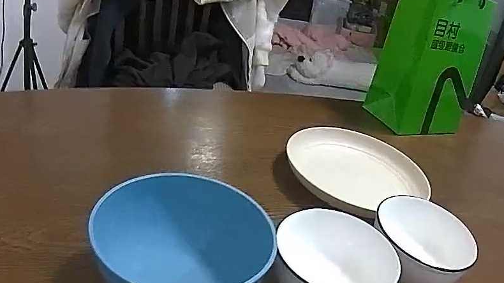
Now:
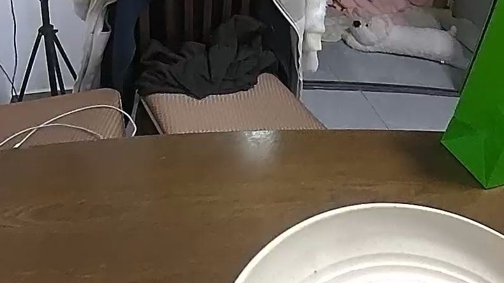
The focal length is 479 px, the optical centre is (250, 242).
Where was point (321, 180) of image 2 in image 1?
[269, 118]
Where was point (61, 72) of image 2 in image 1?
[35, 79]
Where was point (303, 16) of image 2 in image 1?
[254, 34]
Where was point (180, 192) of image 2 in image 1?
[164, 117]
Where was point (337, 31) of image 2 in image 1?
[283, 66]
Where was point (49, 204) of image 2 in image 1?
[66, 119]
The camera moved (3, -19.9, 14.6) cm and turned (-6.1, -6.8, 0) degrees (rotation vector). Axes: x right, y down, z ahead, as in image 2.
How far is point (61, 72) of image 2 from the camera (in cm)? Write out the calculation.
Same point in image 1: (35, 79)
Lens distortion: too large to triangulate
Depth ≈ 153.7 cm
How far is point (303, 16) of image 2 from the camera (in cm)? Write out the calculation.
Same point in image 1: (254, 34)
Lens distortion: too large to triangulate
Depth ≈ 119.2 cm
